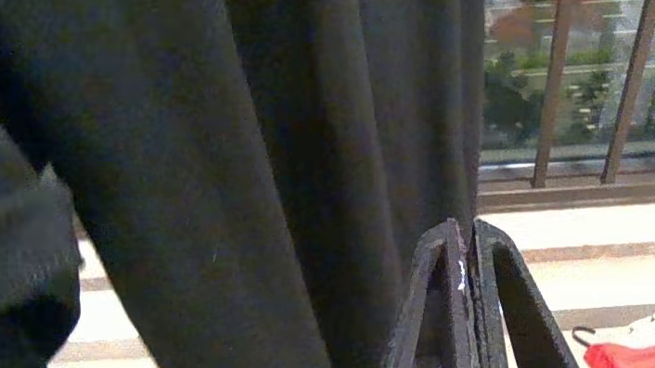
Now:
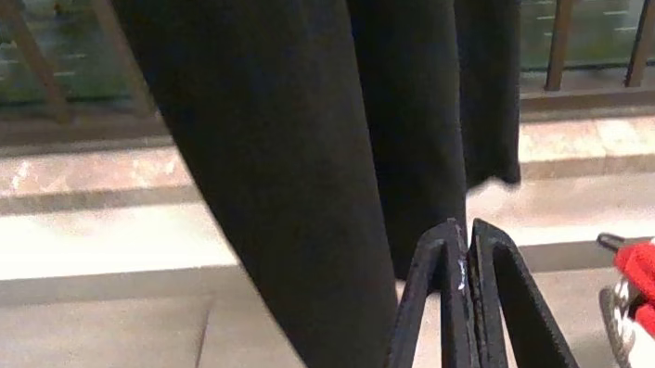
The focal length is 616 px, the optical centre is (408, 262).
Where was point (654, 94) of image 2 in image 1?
[627, 189]
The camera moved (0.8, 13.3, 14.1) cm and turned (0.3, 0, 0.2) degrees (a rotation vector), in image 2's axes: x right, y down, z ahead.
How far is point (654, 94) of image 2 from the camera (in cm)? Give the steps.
Match in image 1: (627, 189)
Lens distortion: small
With the camera's turn undone = (627, 189) rotated by (-0.3, 0, -0.2) degrees = (627, 192)
Parallax in y = 192 - 94 = 98 px
Pixels from centre = 192 - 262 = -70 px
Depth = (focal length · move down - pixels from centre · move ahead) / parallax = (616 · 13.3 - (-70) · 14.1) / 98 = (8192.8 - (-987)) / 98 = 9179.8 / 98 = 93.7 cm
